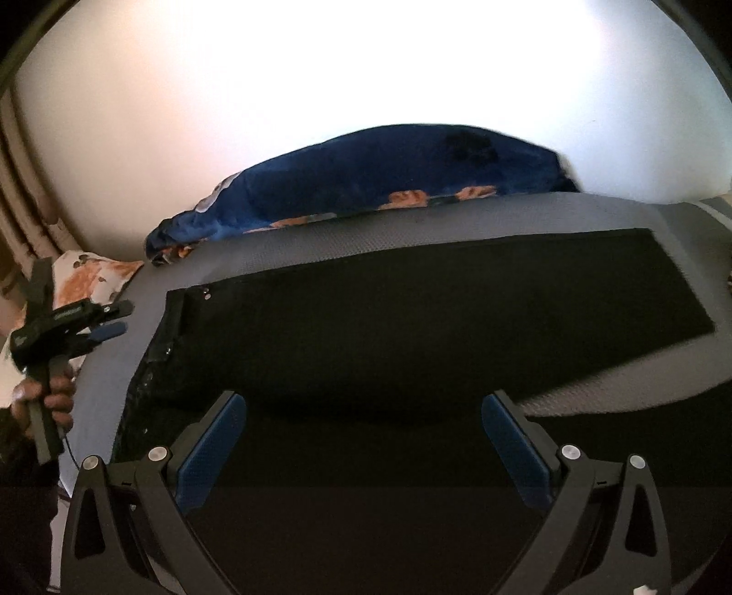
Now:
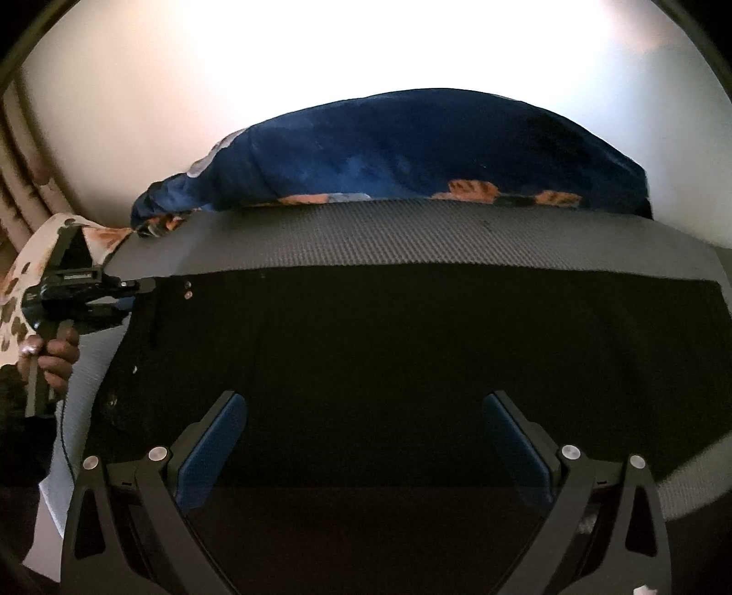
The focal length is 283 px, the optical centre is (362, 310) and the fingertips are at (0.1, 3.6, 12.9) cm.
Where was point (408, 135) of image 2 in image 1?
[358, 165]
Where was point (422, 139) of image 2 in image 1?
[368, 167]
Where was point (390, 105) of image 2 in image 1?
[342, 145]
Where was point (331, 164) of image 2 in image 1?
[306, 194]
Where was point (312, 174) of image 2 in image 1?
[293, 202]
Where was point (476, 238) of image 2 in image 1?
[411, 231]
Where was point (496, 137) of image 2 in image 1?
[420, 156]
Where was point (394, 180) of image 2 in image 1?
[351, 200]
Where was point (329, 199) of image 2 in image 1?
[307, 220]
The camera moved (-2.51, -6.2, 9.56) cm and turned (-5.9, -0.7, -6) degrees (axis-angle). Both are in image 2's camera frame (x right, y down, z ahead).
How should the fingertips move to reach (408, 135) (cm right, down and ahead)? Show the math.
Match in image 1: (358, 165)
Lens distortion: too large to triangulate
Depth ≈ 23.0 cm
Right of the camera ≈ 4.4 cm
Down from the camera ≈ -16.7 cm
Offset = (right, down, depth) - fingertips = (4.4, -16.7, 23.0) - (0.1, 3.6, 12.9) = (4.3, -20.3, 10.1) cm
Would the fingertips close on that exact spot? no
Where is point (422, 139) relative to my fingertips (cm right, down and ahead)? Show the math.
Match in image 1: (368, 167)
Lens distortion: too large to triangulate
Depth ≈ 22.8 cm
Right of the camera ≈ 5.6 cm
Down from the camera ≈ -16.2 cm
Offset = (right, down, depth) - fingertips = (5.6, -16.2, 22.8) - (0.1, 3.6, 12.9) = (5.5, -19.8, 9.9) cm
Would the fingertips close on that exact spot? no
